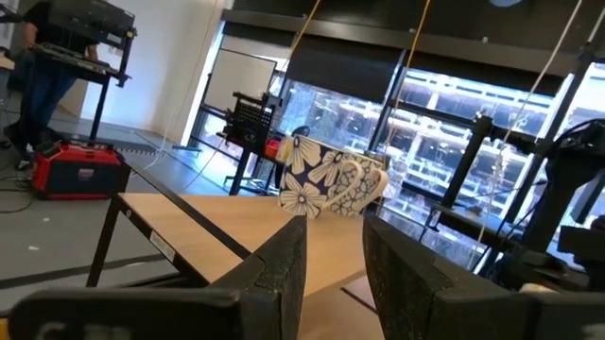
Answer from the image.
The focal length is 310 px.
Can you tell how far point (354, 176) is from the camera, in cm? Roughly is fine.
Relative to the camera, point (354, 176) sits at a depth of 43 cm.
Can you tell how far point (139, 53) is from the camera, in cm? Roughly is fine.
Relative to the camera, point (139, 53) sits at a depth of 414 cm.
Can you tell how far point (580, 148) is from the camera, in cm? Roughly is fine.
Relative to the camera, point (580, 148) sits at a depth of 56 cm.
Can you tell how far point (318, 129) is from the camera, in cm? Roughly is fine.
Relative to the camera, point (318, 129) sits at a depth of 389 cm.
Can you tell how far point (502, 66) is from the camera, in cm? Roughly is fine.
Relative to the camera, point (502, 66) sits at a depth of 285 cm.
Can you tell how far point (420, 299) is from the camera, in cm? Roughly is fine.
Relative to the camera, point (420, 299) sits at a depth of 6 cm.
